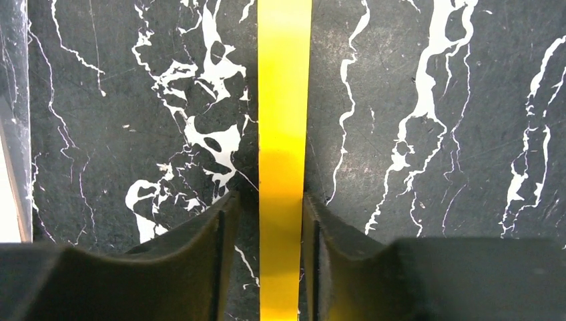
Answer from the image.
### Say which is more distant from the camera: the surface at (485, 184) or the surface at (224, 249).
The more distant is the surface at (485, 184).

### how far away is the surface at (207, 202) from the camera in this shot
Maybe 15.4 cm.

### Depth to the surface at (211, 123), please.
Maybe 14.0 cm.

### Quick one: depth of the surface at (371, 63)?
I'd say 13.1 cm.

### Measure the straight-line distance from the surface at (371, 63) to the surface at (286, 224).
Looks like 8.5 cm.

